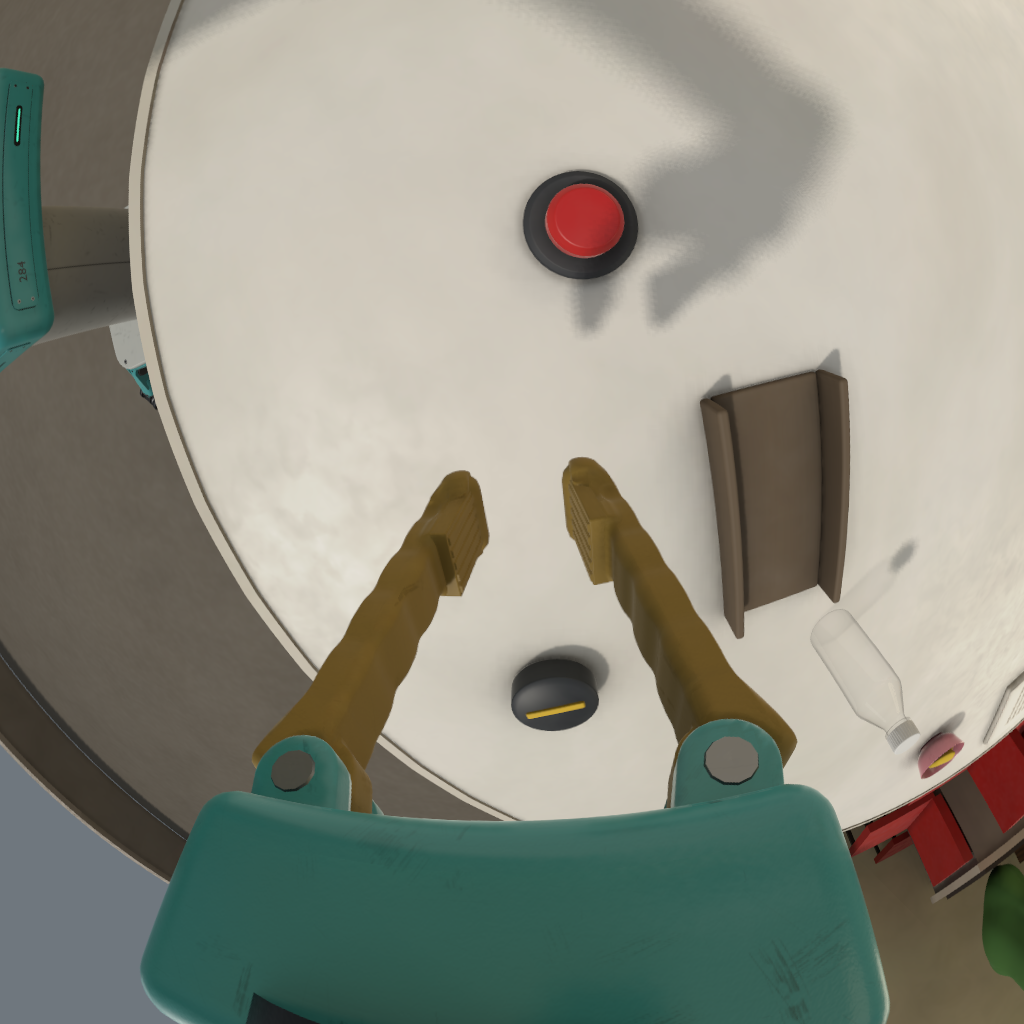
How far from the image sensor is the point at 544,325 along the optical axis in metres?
0.27

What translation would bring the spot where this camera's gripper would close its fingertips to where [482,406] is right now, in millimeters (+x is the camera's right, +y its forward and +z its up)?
(-24, 120, 66)

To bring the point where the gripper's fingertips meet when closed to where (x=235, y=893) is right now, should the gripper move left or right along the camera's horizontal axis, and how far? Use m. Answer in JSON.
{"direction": "left", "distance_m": 0.042}

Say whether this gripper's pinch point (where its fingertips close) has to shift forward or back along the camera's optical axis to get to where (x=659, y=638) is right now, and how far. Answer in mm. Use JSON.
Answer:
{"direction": "back", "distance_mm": 80}

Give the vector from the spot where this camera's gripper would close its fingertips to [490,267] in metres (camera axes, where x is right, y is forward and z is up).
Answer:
(-0.018, 0.079, 0.147)

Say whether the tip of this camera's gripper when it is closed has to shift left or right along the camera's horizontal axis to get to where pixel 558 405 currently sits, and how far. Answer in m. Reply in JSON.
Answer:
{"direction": "right", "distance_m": 0.026}

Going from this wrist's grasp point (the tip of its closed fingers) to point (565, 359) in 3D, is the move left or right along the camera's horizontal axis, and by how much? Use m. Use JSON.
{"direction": "right", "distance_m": 0.029}

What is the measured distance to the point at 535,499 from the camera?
32.6 cm

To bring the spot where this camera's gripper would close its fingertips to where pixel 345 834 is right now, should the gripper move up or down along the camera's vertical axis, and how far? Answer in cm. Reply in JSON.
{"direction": "down", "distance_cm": 4.7}

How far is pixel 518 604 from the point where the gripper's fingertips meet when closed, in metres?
0.21

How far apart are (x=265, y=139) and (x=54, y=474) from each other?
5.970 ft

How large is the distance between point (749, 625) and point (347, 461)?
37.4cm

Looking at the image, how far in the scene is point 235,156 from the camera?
8.25 inches

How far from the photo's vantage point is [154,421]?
1.05 meters

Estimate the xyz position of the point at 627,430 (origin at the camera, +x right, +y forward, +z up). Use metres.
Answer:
(0.078, 0.302, 0.055)

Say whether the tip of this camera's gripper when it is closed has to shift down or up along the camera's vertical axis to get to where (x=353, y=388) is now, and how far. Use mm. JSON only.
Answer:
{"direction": "up", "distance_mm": 80}

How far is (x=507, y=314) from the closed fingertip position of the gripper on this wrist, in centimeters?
15.1

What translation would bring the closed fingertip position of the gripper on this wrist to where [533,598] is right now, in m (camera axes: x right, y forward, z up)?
(0.012, 0.189, -0.073)

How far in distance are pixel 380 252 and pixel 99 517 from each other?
1721mm

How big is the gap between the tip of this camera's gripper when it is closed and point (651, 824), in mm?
137
